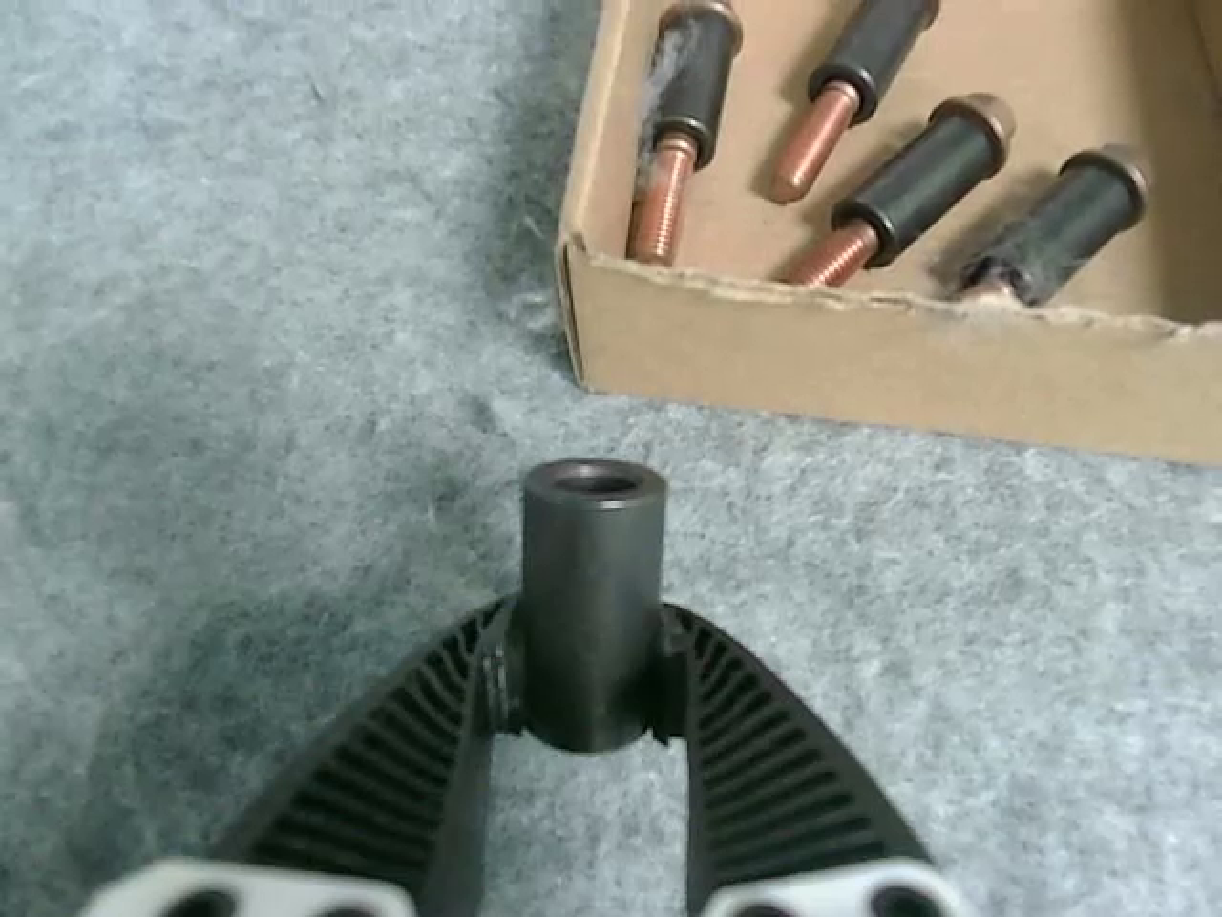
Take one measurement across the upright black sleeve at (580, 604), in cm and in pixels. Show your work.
Physical size ≈ 1.8 cm
Endpoints: (519, 602), (660, 608)
Size in pixels = √((660 - 519)² + (608 - 602)²) = 141 px
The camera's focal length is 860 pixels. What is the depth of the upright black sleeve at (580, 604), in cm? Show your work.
Distance from the camera = focal length × physical size / size in pixels = 860 × 1.8 / 141 = 11.0 cm
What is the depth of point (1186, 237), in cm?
19.8
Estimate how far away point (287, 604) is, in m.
0.16
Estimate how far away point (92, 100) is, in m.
0.22
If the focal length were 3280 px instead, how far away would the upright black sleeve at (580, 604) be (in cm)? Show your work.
Distance from the camera = focal length × physical size / size in pixels = 3280 × 1.8 / 141 = 41.9 cm
